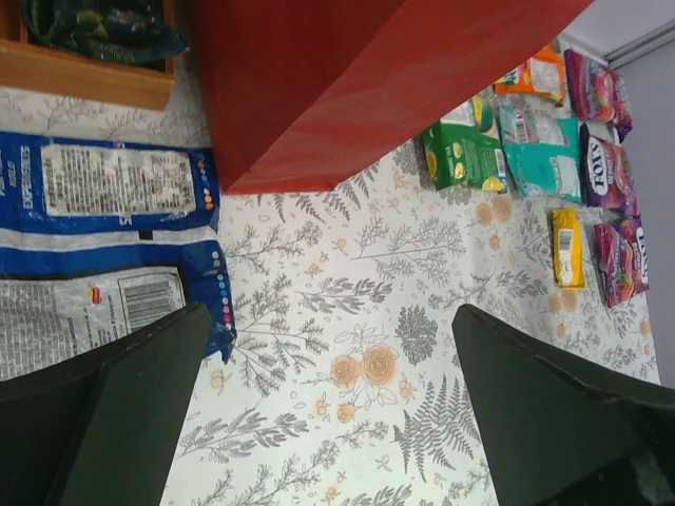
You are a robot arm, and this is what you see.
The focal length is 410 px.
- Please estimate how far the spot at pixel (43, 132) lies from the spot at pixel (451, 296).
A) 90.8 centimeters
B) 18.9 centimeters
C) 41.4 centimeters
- C
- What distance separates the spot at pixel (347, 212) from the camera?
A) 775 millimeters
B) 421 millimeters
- B
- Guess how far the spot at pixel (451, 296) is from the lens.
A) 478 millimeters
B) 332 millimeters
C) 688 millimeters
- A
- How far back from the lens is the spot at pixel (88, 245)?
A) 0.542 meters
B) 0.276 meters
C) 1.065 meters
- B
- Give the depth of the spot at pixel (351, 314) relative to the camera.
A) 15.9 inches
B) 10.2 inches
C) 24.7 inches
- A
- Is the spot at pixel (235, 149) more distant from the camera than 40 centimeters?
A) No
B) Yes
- A
